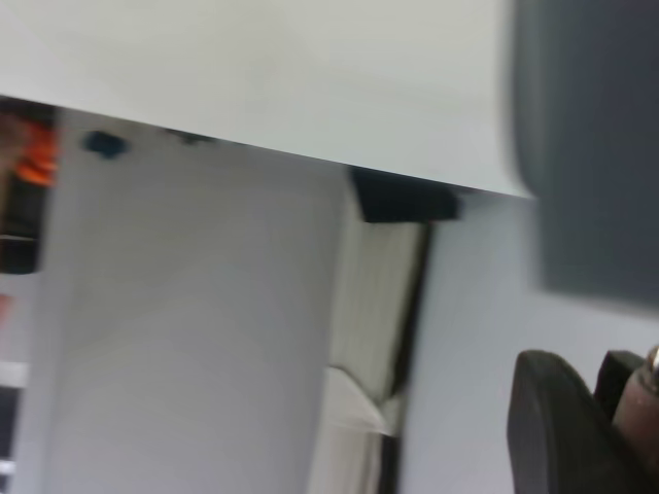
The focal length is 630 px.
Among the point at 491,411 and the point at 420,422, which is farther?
the point at 420,422

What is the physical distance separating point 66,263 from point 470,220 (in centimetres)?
91.0

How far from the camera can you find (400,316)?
3.963 ft

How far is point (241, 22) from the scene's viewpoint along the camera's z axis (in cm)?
29.1

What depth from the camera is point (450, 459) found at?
97.9 cm

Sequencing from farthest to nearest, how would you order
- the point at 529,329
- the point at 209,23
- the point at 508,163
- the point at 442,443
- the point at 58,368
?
the point at 58,368
the point at 442,443
the point at 529,329
the point at 508,163
the point at 209,23

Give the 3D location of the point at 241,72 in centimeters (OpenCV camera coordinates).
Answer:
(-5.5, -10.5, 36.5)

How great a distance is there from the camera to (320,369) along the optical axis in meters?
1.466

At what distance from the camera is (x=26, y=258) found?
3.682 metres

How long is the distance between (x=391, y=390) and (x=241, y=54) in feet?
3.226

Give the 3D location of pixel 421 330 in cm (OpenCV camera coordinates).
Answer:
(15.9, 14.3, 117.6)

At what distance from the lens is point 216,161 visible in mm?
1434

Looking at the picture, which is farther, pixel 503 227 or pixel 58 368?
pixel 58 368

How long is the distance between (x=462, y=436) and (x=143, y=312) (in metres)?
0.800

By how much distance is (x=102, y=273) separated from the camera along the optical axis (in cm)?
141.6

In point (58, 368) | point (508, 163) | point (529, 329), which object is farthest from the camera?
point (58, 368)

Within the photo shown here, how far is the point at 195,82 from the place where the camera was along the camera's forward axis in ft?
1.313

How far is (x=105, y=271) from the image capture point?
55.77 inches

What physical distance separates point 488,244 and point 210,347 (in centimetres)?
76.5

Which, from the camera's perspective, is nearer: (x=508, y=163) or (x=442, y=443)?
(x=508, y=163)

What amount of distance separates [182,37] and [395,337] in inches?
37.37

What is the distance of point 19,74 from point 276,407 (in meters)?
1.119

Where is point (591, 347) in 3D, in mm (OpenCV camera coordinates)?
(259, 95, 647)
